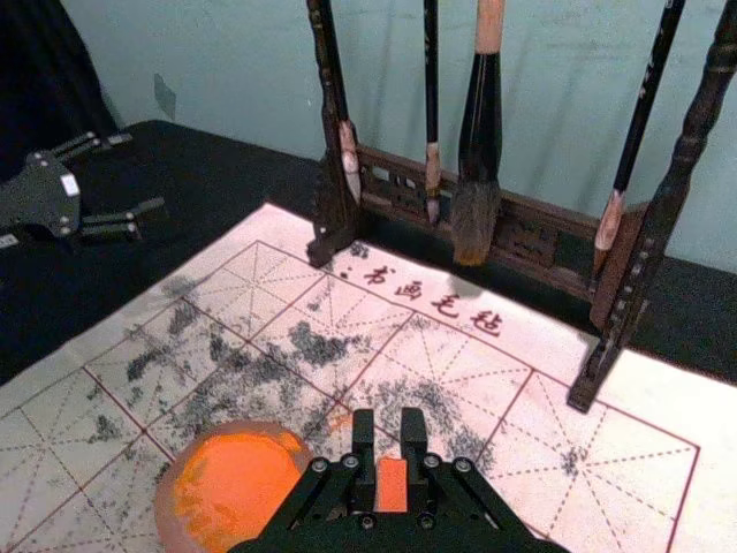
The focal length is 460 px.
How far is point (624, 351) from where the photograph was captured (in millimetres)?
314

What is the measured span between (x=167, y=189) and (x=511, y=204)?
45.8 centimetres

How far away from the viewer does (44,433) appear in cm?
32.8

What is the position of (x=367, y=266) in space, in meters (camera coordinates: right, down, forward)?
(0.002, -0.009, 0.418)

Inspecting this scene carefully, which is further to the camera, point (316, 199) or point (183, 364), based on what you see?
point (316, 199)

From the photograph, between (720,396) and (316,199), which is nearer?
(720,396)

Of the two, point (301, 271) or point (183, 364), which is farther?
point (301, 271)

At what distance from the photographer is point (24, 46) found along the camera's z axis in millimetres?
754

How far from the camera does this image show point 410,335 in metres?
0.35

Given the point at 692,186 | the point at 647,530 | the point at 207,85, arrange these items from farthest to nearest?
the point at 207,85 > the point at 692,186 > the point at 647,530

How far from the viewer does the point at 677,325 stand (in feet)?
1.06

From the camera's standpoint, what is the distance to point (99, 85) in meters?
0.84

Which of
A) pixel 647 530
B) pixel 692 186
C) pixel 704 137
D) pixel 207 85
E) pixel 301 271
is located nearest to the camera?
pixel 704 137

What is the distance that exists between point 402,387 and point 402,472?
0.567 ft

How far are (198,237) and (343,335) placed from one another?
8.91 inches

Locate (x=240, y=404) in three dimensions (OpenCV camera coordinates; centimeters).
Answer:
(-9.1, 9.3, 32.7)

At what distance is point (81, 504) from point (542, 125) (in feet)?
1.44

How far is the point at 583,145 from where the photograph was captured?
370mm

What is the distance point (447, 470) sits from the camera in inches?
5.55

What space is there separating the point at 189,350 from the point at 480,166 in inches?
10.56

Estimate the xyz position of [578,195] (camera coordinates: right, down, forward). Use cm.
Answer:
(18.6, -7.1, 39.5)

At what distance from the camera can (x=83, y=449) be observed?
12.37 inches
